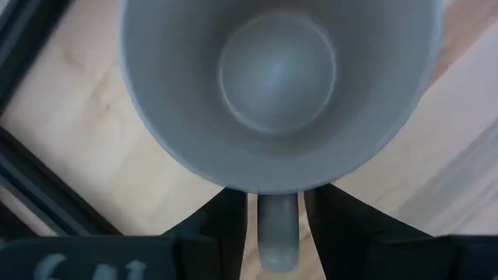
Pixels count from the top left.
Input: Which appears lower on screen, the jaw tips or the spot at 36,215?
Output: the spot at 36,215
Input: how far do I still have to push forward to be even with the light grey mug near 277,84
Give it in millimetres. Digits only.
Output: 29
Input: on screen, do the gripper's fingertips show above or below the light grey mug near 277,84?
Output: below
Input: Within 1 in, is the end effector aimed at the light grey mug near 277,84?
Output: no
